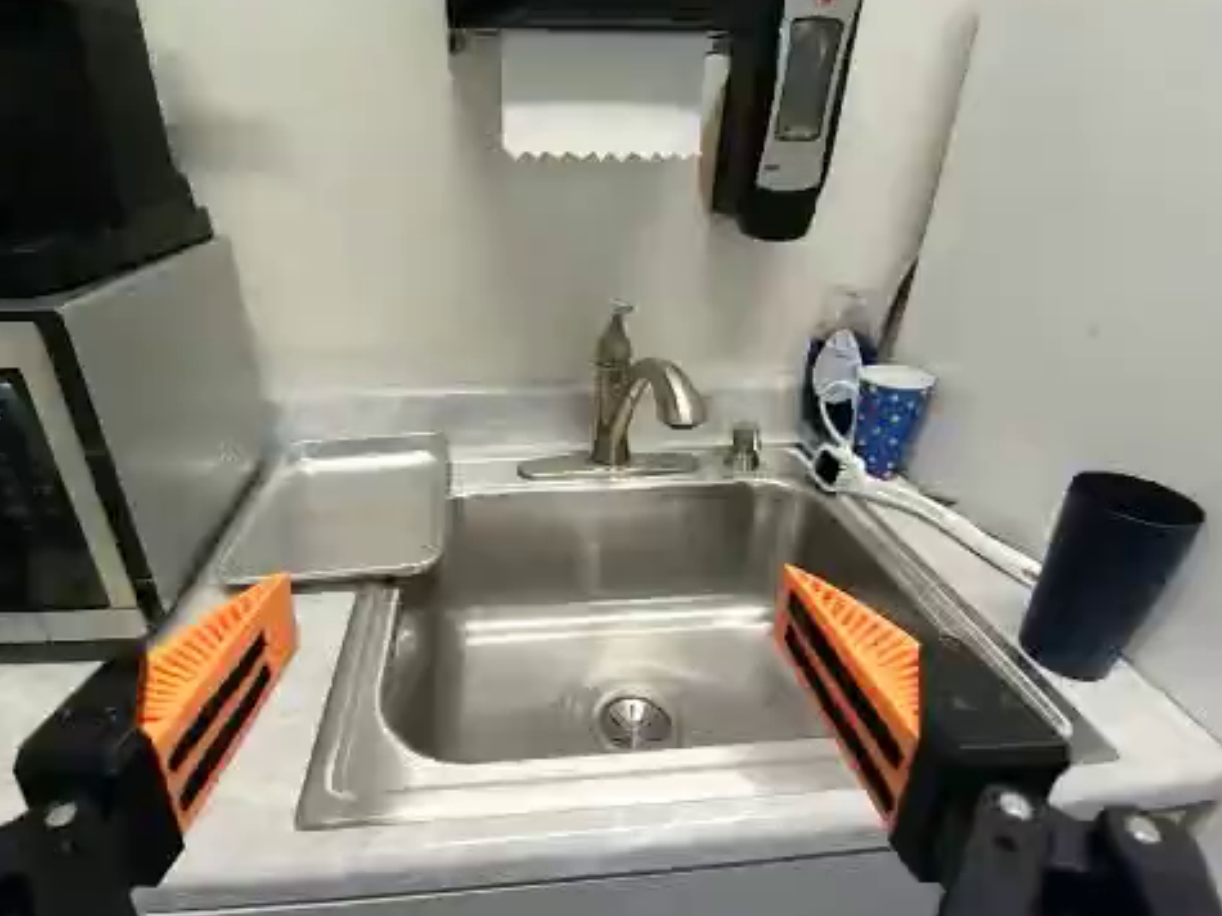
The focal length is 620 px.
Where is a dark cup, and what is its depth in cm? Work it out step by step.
Position in the image: (1104, 582)
Edge pixels: (1053, 669), (1146, 483)
Span in the image = sqrt((1146 - 1053)^2 + (669 - 483)^2) = 208 px
True span ≈ 18.0 cm
Distance = focal length * true span / span in the image = 620 * 18.0 / 208 = 53.7 cm
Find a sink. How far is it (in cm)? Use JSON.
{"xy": [582, 768], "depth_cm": 46.8}
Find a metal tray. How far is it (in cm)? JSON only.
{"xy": [348, 510], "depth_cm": 78.2}
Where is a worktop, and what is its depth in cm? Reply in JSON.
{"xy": [739, 840], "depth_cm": 43.0}
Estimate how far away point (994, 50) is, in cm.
68.9
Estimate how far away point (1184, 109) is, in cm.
48.9
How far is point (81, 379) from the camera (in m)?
0.46
